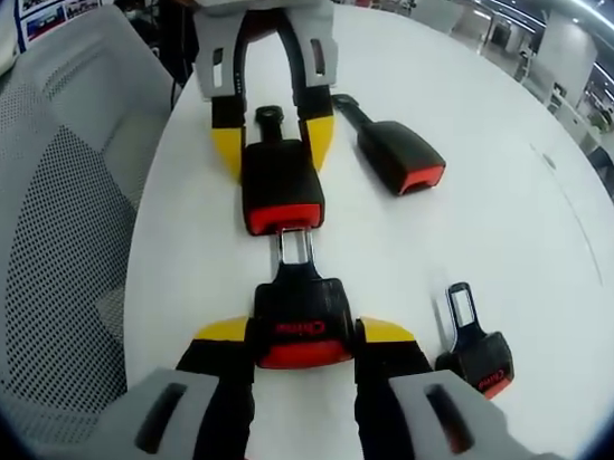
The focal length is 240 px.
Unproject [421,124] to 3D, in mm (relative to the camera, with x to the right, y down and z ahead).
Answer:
(142, -128, 248)

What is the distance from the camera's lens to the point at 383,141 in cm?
17.8

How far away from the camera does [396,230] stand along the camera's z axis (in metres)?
0.17

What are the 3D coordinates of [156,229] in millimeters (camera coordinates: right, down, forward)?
(-116, 0, 157)

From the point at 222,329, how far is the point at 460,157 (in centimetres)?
28.4

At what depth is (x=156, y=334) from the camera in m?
0.12

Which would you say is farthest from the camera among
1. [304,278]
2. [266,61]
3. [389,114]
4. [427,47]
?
[427,47]

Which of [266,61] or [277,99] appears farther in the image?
[266,61]

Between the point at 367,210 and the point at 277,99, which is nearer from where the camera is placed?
the point at 367,210

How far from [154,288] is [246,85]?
0.28m

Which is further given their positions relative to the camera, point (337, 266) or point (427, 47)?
point (427, 47)

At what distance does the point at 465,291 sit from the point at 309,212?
0.411 feet

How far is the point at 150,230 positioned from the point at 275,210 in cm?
10.5

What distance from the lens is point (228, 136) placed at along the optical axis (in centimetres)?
14.7

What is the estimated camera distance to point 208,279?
5.59 inches

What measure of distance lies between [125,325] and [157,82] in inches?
12.07

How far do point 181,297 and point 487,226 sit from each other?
0.864ft

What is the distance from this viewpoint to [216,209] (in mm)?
171

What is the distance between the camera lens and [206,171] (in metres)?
0.19

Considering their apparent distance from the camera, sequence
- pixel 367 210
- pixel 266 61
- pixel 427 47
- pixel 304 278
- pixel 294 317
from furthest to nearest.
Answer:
pixel 427 47
pixel 266 61
pixel 367 210
pixel 304 278
pixel 294 317

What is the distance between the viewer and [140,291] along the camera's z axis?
13.1 cm

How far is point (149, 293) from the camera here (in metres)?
0.13

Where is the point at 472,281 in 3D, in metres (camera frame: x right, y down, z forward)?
(0.131, 0.042, 0.152)
